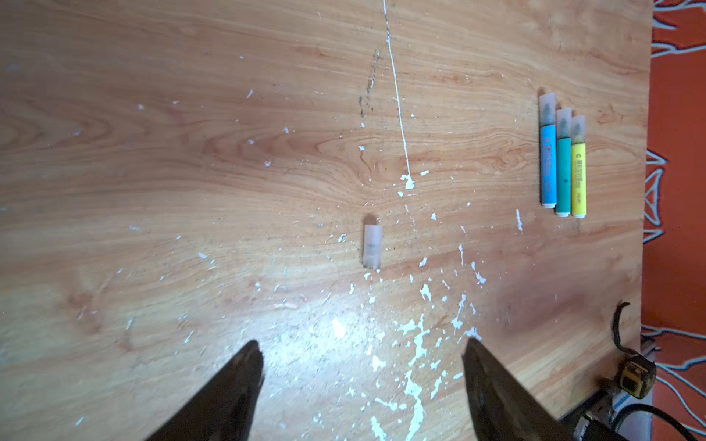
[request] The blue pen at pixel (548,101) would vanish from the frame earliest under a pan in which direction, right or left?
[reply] left
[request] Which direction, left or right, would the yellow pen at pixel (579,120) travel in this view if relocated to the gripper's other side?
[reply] left
